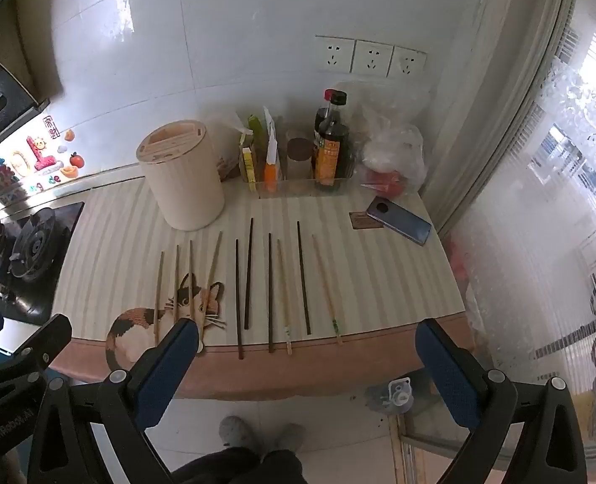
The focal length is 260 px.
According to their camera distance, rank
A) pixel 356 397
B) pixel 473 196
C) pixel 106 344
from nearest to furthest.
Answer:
pixel 106 344
pixel 473 196
pixel 356 397

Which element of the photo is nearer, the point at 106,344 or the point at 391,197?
the point at 106,344

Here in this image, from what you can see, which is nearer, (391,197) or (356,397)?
(391,197)

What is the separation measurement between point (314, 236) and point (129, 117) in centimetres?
53.7

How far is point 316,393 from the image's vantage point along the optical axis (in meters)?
0.401

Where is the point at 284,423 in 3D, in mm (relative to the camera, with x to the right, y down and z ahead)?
(-66, 788, 920)

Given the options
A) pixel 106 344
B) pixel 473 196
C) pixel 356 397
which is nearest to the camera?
pixel 106 344

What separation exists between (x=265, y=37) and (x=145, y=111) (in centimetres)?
32.4

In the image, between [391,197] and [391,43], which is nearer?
[391,43]

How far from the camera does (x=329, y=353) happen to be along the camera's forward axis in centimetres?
40.9

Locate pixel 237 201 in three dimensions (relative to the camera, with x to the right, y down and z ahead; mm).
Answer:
(-140, -92, 577)

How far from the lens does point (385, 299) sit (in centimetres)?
46.3

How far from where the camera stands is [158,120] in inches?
19.91

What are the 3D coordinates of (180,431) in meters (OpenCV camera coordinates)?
(-0.555, 0.865, 0.858)

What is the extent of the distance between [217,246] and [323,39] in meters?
0.478

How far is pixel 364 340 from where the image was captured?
0.421 m

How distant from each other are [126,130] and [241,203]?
1.222ft

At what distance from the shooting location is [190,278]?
0.470m

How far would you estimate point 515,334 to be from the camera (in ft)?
1.279

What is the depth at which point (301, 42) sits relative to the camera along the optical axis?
40.2 cm

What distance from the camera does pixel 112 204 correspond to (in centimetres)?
57.2

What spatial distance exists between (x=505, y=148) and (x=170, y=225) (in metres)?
0.766

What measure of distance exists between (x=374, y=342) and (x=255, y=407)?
2.725ft
